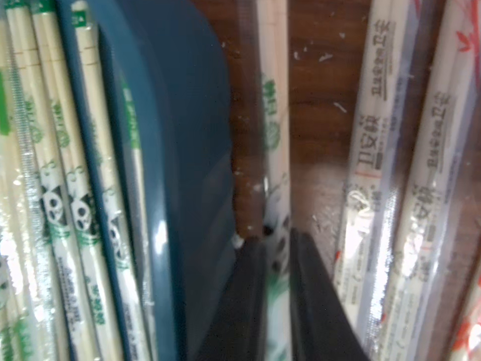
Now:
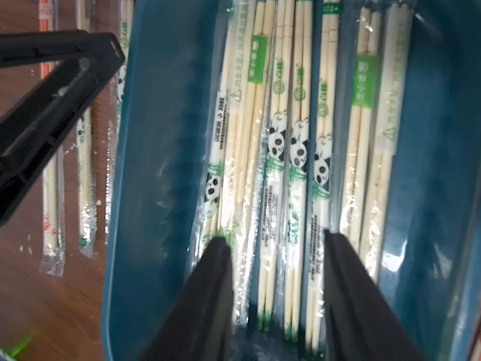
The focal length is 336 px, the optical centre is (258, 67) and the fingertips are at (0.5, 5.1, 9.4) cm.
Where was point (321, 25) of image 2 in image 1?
[75, 43]
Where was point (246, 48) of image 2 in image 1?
out of view
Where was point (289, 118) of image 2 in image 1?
[60, 170]
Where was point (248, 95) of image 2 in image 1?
[3, 151]
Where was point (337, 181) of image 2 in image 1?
[129, 247]
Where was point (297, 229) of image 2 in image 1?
[101, 306]
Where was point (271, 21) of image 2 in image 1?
[5, 48]
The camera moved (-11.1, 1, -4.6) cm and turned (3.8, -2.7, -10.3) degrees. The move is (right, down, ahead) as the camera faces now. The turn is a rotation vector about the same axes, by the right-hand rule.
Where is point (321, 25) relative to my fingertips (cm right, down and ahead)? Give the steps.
In image 1: (75, 43)
Lens distortion: small
Without the rotation = (75, 43) rotated by (-3.8, 2.7, 10.3) degrees = (101, 36)
Shift in x = 101 - 321 = -220 px
Pixels from centre = 101 - 258 = -157 px
Depth = (focal length × move right - pixels from centre × move ahead) / shift = (336 × (-11.1) - (-157) × (-4.6)) / (-220) = (-3729.6 - 722.2) / (-220) = -4451.8 / (-220) = 20.2 cm
Right of the camera ≈ 3.7 cm
Down from the camera ≈ -2.4 cm
Offset = (right, down, depth) - fingertips = (3.7, -2.4, 20.2) - (0.5, 5.1, 9.4) = (3.2, -7.5, 10.8) cm
Between the fingers? no
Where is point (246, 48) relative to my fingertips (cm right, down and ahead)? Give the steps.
In image 1: out of view, so can't triangulate
Estimated depth ≈ 20.4 cm
Right of the camera = (x - centre x) × depth / focal length = (246 - 258) × 20.4 / 336 = -0.7 cm
Down from the camera = (y - centre y) × depth / focal length = (48 - 67) × 20.4 / 336 = -1.2 cm
Offset = (right, down, depth) - fingertips = (-0.7, -1.2, 20.4) - (0.5, 5.1, 9.4) = (-1.2, -6.3, 11.0) cm
Between the fingers? no
